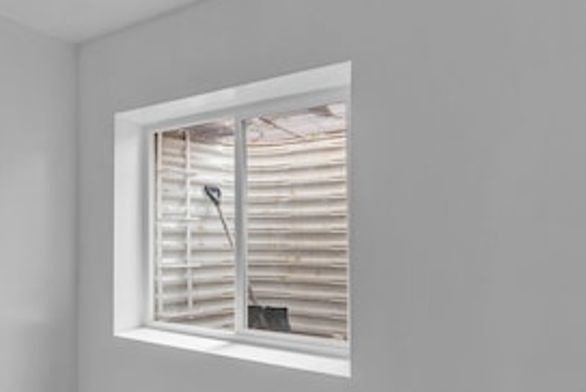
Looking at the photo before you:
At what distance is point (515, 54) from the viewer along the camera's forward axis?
2037mm

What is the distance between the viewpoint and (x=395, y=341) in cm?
213

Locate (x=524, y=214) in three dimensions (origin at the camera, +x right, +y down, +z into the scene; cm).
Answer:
(69, 7, 199)

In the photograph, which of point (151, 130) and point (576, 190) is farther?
point (151, 130)

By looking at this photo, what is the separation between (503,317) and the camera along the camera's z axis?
199cm

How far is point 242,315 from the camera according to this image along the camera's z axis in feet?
9.20

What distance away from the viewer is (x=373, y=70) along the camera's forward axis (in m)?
2.25

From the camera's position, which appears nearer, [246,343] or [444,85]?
[444,85]

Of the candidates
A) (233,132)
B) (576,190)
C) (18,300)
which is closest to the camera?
(576,190)

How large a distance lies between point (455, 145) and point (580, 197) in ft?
1.27

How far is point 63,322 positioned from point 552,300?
2.27 metres

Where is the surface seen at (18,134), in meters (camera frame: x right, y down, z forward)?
(-1.46, -0.34, 2.54)

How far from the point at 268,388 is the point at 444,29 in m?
1.57

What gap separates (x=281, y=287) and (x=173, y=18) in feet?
4.87

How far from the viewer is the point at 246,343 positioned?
2740mm

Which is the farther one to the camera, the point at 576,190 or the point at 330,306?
the point at 330,306

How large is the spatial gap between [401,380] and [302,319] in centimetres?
67

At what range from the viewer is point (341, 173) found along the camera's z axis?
263 centimetres

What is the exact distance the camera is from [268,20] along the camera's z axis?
2.45 m

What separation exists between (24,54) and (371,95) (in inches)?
70.2

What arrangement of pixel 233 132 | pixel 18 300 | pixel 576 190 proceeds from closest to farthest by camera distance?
pixel 576 190, pixel 18 300, pixel 233 132

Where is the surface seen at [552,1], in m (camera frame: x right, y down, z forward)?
(0.75, -0.60, 2.00)

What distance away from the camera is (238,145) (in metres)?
2.88
